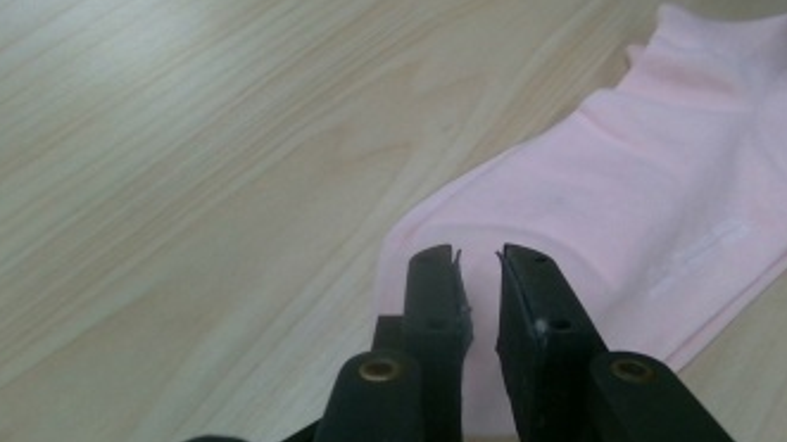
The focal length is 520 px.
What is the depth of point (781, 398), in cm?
14.2
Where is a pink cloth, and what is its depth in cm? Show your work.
Position in the image: (712, 165)
Opposite edges: (570, 118), (731, 318)
Span in pixels = sqrt((731 - 570)^2 + (318 - 118)^2) = 257 px
Real span ≈ 7.8 cm
Depth = focal length * real span / span in pixels = 520 * 7.8 / 257 = 15.8 cm
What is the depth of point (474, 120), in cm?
17.7
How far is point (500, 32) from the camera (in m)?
0.196
